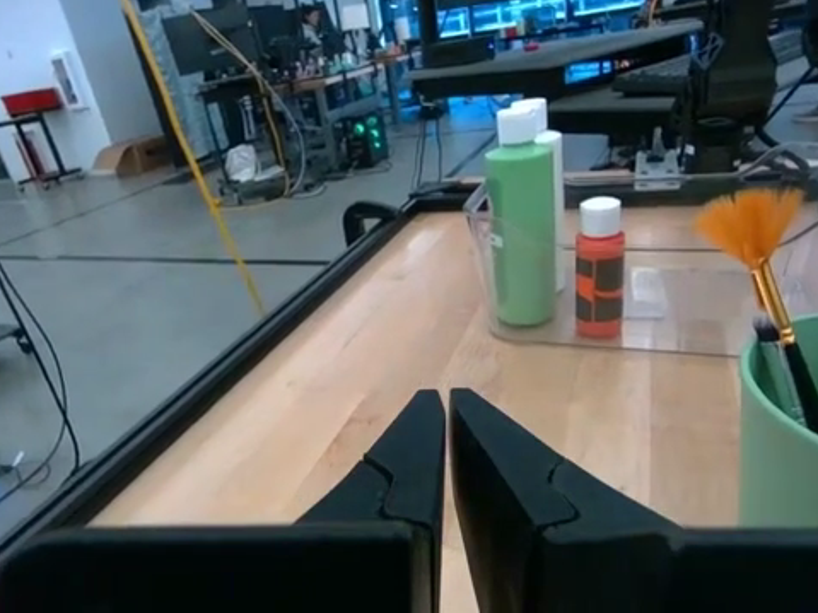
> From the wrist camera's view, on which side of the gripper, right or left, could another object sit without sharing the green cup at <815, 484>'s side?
left
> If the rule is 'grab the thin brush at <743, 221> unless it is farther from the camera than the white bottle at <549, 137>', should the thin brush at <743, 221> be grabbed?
yes
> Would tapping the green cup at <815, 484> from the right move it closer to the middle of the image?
yes
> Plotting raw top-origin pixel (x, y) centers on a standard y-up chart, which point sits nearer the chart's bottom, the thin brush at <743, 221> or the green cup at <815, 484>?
the thin brush
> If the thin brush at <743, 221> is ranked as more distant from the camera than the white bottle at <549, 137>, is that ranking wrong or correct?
wrong
